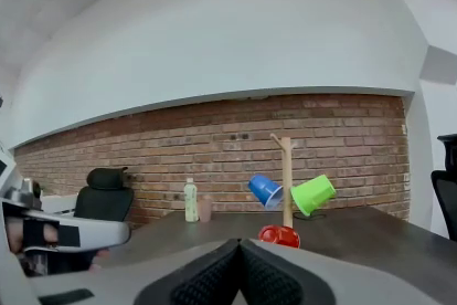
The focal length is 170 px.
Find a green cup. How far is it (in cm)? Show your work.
Position in the image: (315, 192)
Endpoints: (295, 204), (329, 182)
Size in the image = sqrt((329 - 295)^2 + (204 - 182)^2) = 40 px
Real size: about 8.2 cm
Distance from the camera = focal length * real size / size in the image = 170 * 8.2 / 40 = 34.8 cm
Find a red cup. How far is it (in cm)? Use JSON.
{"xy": [273, 233], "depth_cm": 30.7}
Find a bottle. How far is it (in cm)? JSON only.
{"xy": [189, 190], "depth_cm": 80.6}
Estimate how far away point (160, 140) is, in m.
1.07
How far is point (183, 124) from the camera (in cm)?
104.6
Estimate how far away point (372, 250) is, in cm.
38.5
